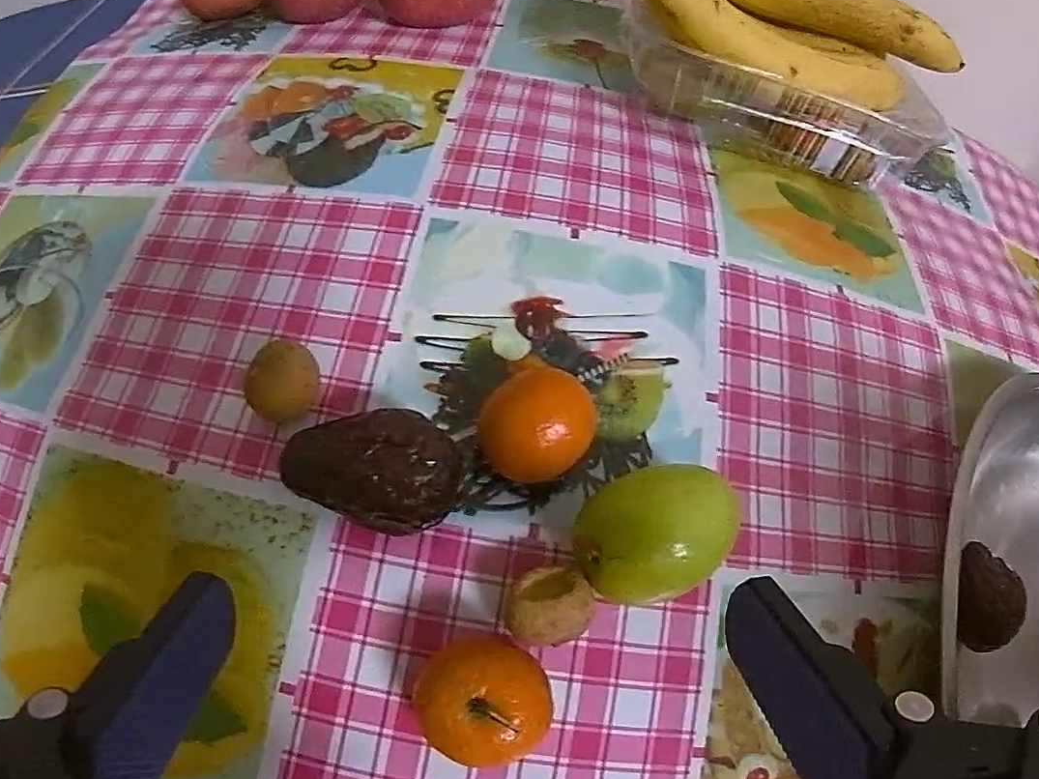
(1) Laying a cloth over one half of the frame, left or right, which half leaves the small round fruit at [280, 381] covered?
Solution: Left
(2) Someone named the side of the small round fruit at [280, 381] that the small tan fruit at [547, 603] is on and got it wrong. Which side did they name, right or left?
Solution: Left
